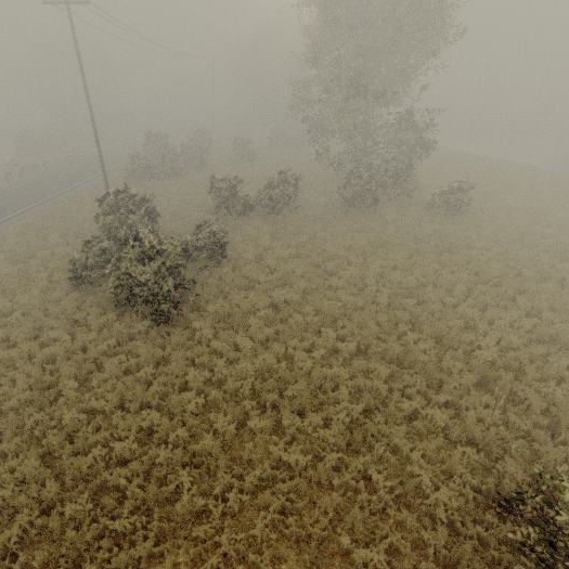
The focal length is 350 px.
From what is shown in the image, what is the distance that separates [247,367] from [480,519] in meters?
6.40

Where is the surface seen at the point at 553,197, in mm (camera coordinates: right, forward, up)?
(18960, 26022, 6038)

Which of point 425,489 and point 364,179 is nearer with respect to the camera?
point 425,489

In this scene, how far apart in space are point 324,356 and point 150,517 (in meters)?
6.55

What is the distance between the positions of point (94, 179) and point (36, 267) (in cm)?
1990

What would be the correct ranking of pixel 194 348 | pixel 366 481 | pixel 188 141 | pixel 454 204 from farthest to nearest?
pixel 188 141
pixel 454 204
pixel 194 348
pixel 366 481

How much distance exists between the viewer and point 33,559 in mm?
6140

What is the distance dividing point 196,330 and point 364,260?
892cm

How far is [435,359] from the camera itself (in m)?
11.1

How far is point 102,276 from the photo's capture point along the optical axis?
48.7ft

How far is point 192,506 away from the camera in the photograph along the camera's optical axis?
6.63 metres

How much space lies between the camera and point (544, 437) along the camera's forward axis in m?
8.54

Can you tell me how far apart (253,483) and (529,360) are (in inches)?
371

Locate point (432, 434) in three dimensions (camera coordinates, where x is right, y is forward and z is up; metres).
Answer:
(3.79, 8.93, -3.87)

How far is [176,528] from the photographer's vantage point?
265 inches

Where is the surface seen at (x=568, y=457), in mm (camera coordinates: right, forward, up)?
(6589, 8237, -4067)

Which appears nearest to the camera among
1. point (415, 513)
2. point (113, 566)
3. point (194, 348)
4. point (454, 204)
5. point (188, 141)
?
point (113, 566)

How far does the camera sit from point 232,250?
725 inches

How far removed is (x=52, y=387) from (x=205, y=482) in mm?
5979

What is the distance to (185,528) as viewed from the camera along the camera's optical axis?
21.8ft

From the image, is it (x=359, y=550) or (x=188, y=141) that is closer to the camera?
(x=359, y=550)
